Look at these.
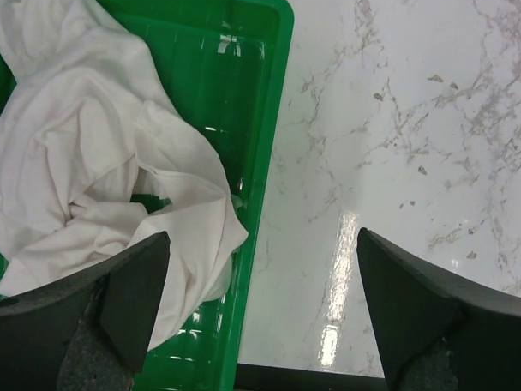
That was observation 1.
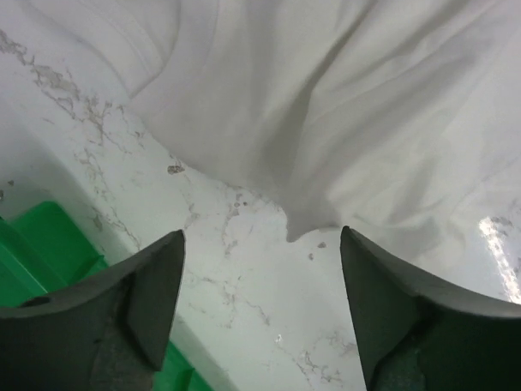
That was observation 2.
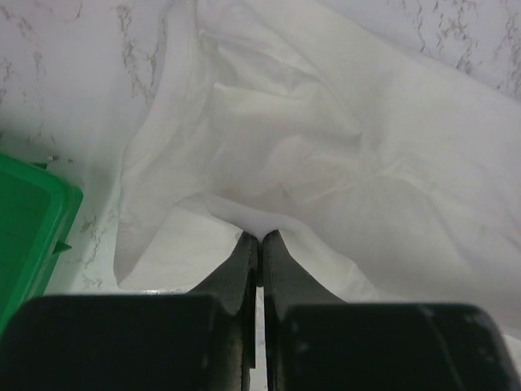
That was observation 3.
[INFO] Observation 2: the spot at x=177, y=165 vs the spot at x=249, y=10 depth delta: 4.0 cm
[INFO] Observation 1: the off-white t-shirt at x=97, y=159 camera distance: 25.6 cm
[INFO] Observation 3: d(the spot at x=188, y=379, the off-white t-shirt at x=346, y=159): 29.8 cm
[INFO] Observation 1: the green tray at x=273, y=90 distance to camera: 25.8 cm
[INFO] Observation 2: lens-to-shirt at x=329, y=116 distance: 18.3 cm
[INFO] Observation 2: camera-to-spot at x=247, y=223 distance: 22.7 cm
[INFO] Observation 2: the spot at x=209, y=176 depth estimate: 21.4 cm
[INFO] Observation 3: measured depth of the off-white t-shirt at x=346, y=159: 31.1 cm
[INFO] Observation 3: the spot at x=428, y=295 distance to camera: 32.5 cm
